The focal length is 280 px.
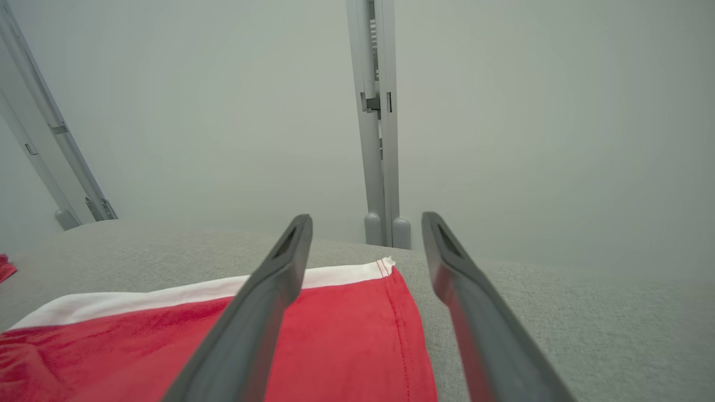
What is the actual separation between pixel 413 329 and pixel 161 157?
0.873 metres

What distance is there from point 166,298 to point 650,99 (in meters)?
0.629

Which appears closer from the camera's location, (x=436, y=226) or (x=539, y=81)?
(x=436, y=226)

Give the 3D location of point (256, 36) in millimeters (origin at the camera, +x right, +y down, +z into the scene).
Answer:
(-202, -324, 536)

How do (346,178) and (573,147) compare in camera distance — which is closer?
(573,147)

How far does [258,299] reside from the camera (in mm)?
71

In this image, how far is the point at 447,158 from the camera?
511mm

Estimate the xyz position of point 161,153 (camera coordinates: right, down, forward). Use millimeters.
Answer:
(-560, -136, 772)

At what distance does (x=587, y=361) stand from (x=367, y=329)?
5.74 inches

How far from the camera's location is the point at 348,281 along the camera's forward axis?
0.797ft

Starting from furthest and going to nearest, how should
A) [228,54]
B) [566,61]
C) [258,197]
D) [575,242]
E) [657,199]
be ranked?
[258,197], [228,54], [575,242], [657,199], [566,61]

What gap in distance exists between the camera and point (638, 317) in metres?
0.204

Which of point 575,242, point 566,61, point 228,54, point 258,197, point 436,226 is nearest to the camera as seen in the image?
point 436,226

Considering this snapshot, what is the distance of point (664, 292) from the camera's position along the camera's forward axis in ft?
0.738

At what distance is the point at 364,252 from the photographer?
319 millimetres

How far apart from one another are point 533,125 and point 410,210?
26.7 centimetres

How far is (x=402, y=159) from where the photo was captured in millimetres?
542

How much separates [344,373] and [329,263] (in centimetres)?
14.3

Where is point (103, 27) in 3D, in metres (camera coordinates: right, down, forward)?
(-0.627, -0.428, 0.639)

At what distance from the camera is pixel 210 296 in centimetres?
22.9

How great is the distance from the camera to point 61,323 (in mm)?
197

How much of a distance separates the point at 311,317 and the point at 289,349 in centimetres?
2.8

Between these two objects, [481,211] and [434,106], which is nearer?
[434,106]
